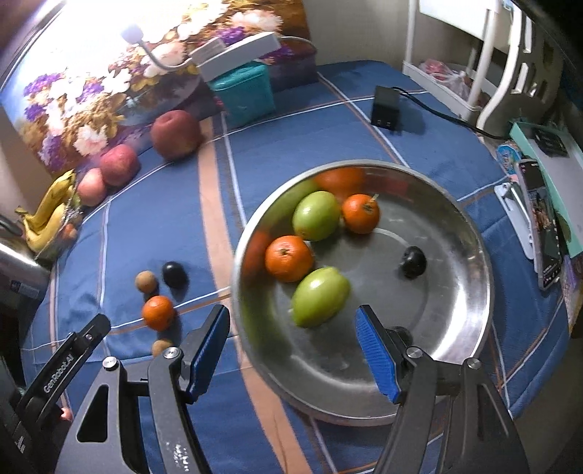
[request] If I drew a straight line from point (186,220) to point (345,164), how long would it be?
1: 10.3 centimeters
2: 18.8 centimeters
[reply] 2
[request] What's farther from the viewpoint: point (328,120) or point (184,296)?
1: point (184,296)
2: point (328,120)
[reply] 2
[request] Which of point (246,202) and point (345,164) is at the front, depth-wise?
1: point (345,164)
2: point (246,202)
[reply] 1
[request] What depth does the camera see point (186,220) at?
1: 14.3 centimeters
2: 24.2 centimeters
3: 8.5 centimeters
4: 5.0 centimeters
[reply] 2
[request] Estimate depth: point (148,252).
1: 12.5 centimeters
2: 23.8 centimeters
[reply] 2
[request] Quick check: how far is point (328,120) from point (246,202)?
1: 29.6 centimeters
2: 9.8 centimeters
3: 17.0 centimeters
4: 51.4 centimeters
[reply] 3
